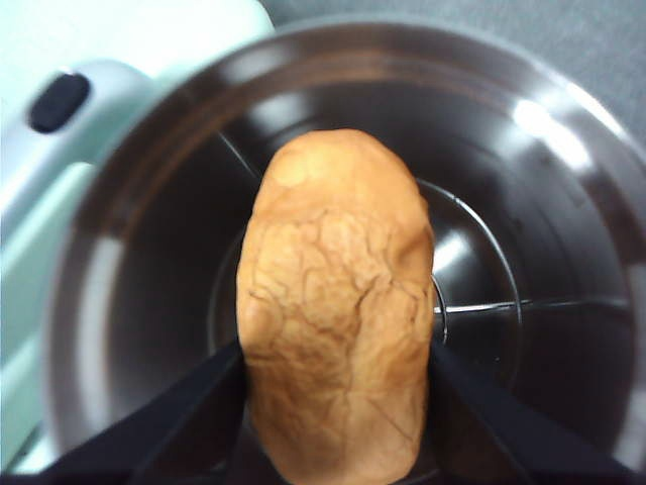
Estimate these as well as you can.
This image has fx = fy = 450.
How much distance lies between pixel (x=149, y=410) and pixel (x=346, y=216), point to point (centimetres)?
5.7

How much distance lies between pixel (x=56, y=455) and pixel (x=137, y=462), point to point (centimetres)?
5.5

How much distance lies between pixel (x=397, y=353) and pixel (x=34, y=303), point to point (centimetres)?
14.1

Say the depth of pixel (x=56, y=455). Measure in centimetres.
10.7

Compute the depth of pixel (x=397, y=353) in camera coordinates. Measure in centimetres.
10.3

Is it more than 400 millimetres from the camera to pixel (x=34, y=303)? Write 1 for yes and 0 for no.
0

